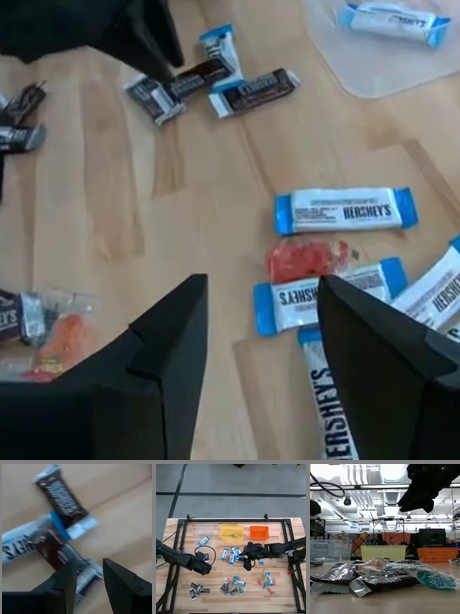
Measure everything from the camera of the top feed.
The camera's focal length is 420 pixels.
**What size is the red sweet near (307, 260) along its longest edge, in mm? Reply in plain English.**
Lengthwise, the red sweet near (307, 260) comes in at around 50 millimeters.

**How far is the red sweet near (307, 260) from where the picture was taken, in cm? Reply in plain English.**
The estimated depth of the red sweet near (307, 260) from the camera is 26.1 centimeters.

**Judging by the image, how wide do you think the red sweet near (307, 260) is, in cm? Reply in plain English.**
Measured across, the red sweet near (307, 260) comes to 2.4 centimeters.

